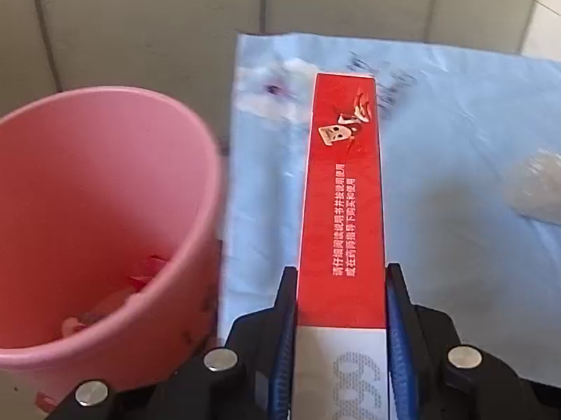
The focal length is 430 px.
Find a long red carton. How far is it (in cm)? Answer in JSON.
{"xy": [340, 369], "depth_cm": 9.6}
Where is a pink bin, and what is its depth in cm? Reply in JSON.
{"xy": [39, 222], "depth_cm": 29.9}
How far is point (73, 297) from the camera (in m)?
0.345
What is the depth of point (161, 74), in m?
0.725
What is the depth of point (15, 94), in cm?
59.0
